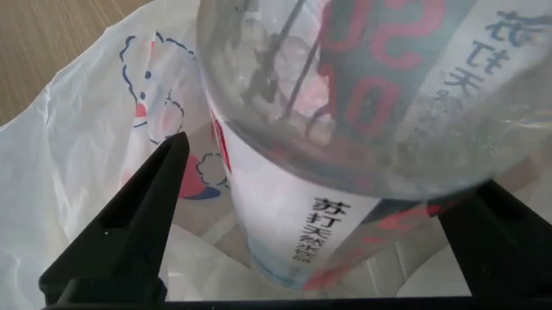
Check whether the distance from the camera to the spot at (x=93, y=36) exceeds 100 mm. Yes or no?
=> yes
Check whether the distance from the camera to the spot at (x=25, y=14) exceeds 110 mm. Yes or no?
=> yes
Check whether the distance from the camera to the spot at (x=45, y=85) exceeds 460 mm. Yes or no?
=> no
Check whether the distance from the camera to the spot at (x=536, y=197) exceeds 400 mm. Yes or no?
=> no
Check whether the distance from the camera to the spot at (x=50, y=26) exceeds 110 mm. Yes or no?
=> yes
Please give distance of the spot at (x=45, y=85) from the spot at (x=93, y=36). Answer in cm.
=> 5.9
